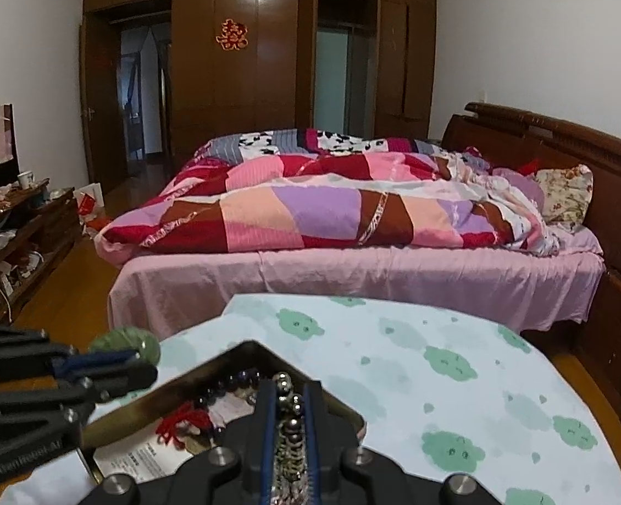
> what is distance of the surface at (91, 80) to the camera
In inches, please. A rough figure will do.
97 inches
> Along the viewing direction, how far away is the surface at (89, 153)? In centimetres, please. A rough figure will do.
268 centimetres
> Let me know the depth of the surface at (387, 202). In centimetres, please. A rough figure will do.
104 centimetres
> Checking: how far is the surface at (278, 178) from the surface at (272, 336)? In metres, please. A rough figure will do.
0.81 metres
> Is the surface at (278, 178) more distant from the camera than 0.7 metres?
Yes
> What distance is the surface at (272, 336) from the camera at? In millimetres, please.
381 millimetres
